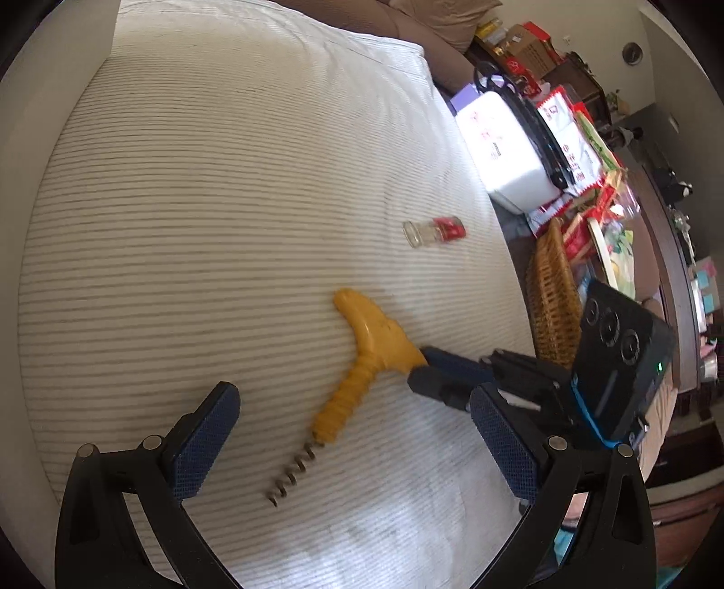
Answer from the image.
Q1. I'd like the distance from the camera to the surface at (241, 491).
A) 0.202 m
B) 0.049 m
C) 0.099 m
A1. C) 0.099 m

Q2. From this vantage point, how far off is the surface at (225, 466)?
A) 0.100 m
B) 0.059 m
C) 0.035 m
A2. A) 0.100 m

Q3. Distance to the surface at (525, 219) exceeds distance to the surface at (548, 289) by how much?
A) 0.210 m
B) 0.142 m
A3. B) 0.142 m

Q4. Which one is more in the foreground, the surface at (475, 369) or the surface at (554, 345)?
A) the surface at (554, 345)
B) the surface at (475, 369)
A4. B) the surface at (475, 369)

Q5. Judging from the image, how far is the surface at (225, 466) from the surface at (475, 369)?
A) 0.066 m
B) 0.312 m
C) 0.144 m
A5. C) 0.144 m

